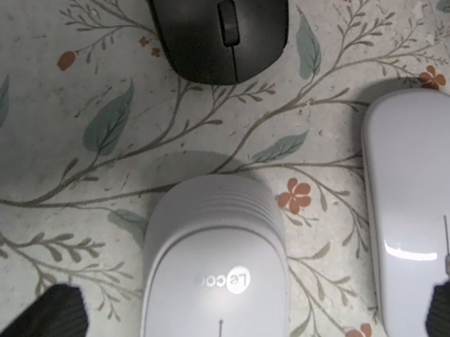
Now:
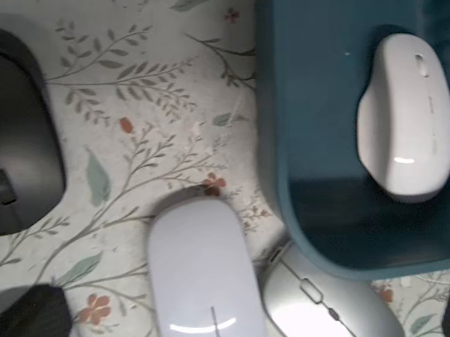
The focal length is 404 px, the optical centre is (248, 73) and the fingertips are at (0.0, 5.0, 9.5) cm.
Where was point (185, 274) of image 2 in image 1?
[413, 169]
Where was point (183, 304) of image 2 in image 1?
[408, 204]
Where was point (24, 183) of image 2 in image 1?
[250, 25]
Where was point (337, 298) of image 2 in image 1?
out of view
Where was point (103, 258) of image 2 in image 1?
[307, 140]
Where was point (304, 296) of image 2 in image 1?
out of view
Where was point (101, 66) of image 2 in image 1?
out of view
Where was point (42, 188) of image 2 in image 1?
[266, 36]
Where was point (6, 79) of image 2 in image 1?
out of view
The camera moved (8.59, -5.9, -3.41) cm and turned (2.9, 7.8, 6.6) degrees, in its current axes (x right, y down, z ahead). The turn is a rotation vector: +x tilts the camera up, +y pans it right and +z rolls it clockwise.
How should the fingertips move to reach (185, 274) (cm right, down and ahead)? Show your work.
In image 1: (413, 169)
Lens distortion: small
Without the rotation = (413, 169) rotated by (-2.9, -7.8, -6.6) degrees = (364, 170)
Parallax in x = 364 - 185 = 179 px
Pixels from centre = 364 - 248 = 116 px
Depth = (focal length · move right - pixels from centre · move ahead) / parallax = (404 · 8.59 - 116 · (-3.41)) / 179 = (3470.36 - (-395.56)) / 179 = 3865.92 / 179 = 21.6 cm
Right of the camera ≈ -3.4 cm
Down from the camera ≈ 10.1 cm
Offset = (right, down, depth) - fingertips = (-3.4, 10.1, 21.6) - (0.0, 5.0, 9.5) = (-3.4, 5.1, 12.1) cm
Between the fingers? no
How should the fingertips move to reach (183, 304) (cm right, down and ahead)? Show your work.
In image 1: (408, 204)
Lens distortion: small
Without the rotation = (408, 204) rotated by (-2.9, -7.8, -6.6) degrees = (364, 205)
Parallax in x = 364 - 183 = 181 px
Pixels from centre = 364 - 248 = 116 px
Depth = (focal length · move right - pixels from centre · move ahead) / parallax = (404 · 8.59 - 116 · (-3.41)) / 181 = (3470.36 - (-395.56)) / 181 = 3865.92 / 181 = 21.4 cm
Right of the camera ≈ -3.5 cm
Down from the camera ≈ 11.5 cm
Offset = (right, down, depth) - fingertips = (-3.5, 11.5, 21.4) - (0.0, 5.0, 9.5) = (-3.5, 6.5, 11.9) cm
Between the fingers? no
